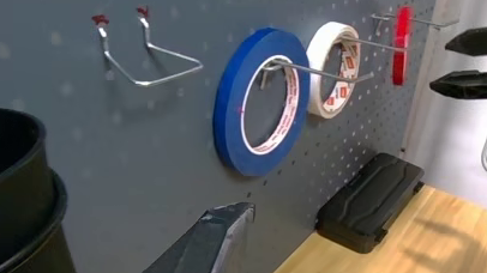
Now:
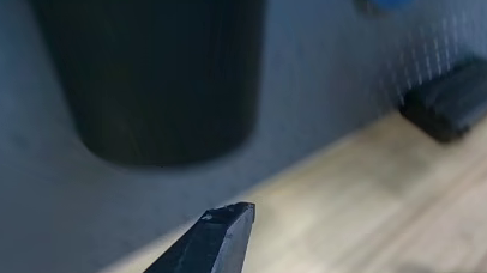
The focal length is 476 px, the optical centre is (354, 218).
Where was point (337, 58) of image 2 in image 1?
hidden
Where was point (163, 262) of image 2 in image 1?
on the gripper
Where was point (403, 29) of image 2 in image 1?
[293, 169]
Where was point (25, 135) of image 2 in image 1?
out of view
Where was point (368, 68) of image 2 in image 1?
[269, 214]
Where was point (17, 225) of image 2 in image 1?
out of view
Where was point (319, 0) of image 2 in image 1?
[195, 189]
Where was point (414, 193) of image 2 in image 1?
out of view
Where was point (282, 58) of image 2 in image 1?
hidden
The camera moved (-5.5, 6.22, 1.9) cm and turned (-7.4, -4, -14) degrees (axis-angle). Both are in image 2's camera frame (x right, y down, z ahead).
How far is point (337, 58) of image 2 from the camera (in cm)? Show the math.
Match in image 1: hidden, so can't triangulate
Estimated depth ≈ 40.0 cm
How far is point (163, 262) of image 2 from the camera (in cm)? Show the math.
Match in image 1: it moves with the camera, so can't triangulate
Estimated depth ≈ 8.9 cm
